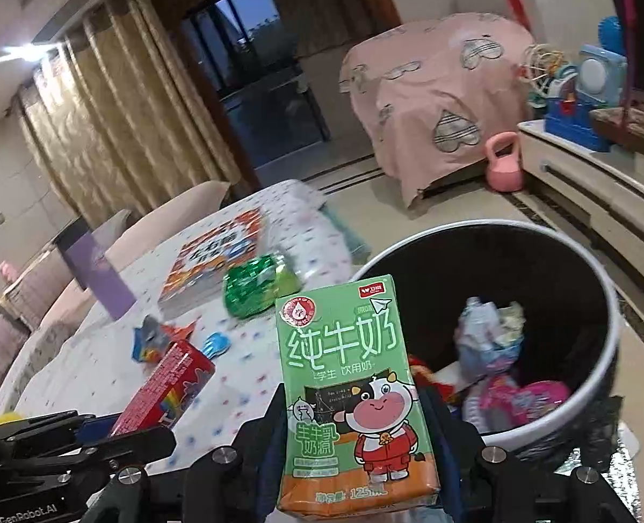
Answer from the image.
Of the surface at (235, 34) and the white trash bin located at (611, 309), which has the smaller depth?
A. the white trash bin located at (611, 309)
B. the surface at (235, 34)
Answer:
A.
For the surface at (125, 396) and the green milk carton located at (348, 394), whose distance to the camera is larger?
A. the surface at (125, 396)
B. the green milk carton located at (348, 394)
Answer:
A.
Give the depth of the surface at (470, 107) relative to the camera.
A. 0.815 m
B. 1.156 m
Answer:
B.
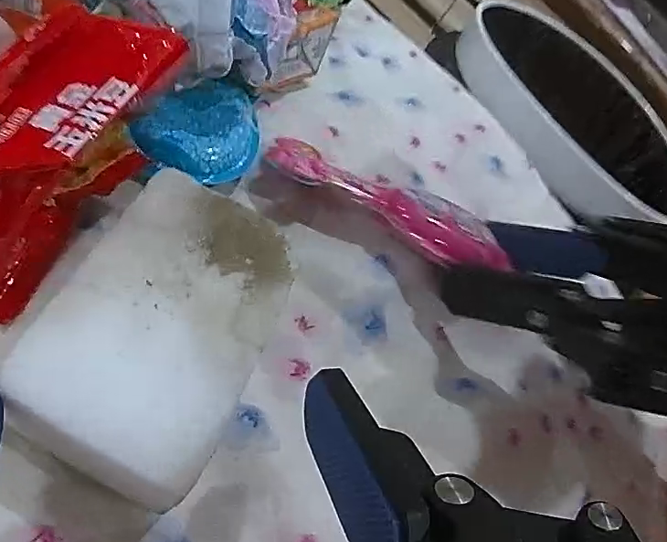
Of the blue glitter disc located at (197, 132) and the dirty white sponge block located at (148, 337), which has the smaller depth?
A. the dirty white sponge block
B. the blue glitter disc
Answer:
A.
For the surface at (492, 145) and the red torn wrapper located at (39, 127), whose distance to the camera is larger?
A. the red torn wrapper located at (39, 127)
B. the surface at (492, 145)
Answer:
B.
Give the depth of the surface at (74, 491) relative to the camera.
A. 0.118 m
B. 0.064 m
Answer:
A.
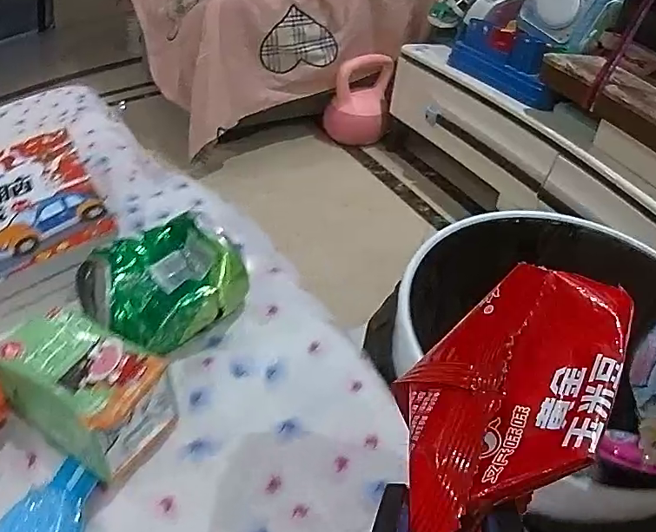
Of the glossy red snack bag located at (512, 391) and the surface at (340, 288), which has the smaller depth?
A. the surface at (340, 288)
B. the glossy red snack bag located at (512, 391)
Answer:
B.
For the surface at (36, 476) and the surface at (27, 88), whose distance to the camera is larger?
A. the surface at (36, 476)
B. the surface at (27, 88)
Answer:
B.
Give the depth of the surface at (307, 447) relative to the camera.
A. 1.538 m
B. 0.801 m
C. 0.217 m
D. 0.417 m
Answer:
C.
